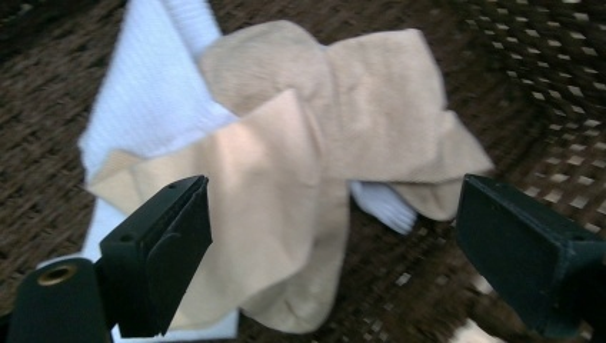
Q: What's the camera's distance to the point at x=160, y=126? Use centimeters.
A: 15.0 cm.
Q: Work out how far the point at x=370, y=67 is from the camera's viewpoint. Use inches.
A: 6.7 in.
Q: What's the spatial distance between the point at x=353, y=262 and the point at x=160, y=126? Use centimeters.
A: 13.1 cm.
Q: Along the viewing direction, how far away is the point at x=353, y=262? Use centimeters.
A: 18.7 cm.
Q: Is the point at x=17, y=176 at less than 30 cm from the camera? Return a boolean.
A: True
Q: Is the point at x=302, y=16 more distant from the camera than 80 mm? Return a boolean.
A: True
